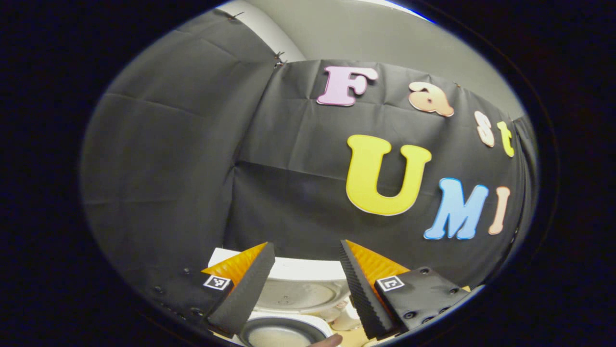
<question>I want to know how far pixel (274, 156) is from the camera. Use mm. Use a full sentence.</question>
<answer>The depth of pixel (274, 156) is 716 mm.</answer>
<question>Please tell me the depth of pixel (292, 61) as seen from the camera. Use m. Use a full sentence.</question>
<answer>The depth of pixel (292, 61) is 1.00 m.</answer>
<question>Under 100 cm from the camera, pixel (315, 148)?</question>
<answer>yes</answer>
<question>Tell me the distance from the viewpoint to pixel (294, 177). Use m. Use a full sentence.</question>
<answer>Relative to the camera, pixel (294, 177) sits at a depth of 0.66 m.</answer>
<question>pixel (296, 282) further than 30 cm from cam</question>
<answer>no</answer>
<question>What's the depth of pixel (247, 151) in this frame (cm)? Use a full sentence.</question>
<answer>Pixel (247, 151) sits 76 cm from the camera.</answer>
